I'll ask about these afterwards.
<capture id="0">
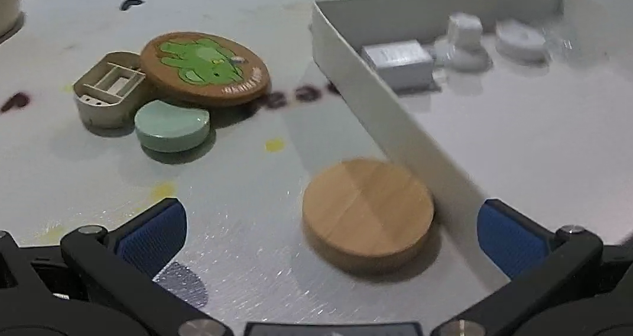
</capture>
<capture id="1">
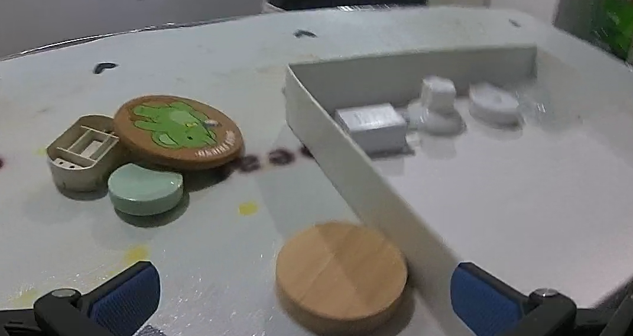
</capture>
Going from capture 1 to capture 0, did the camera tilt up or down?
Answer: Down.
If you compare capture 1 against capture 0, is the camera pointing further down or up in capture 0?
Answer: Down.
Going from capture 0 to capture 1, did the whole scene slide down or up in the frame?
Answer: Down.
